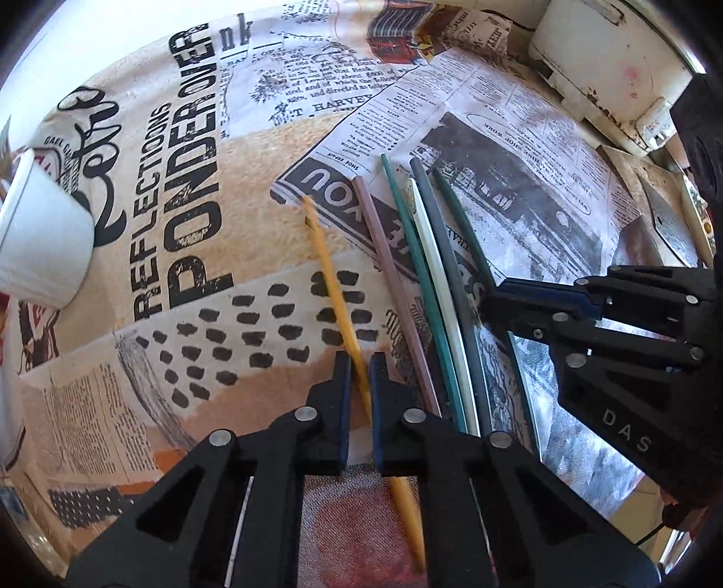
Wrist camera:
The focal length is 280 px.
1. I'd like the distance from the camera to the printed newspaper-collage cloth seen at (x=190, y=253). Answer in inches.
5.3 inches.
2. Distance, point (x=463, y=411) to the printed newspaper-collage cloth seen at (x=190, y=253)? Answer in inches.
6.6 inches.
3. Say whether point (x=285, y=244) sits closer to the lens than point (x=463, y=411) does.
No.
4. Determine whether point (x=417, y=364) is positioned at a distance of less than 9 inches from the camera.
Yes.
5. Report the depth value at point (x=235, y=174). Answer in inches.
5.9 inches.
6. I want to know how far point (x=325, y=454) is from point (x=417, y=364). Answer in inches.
2.8 inches.
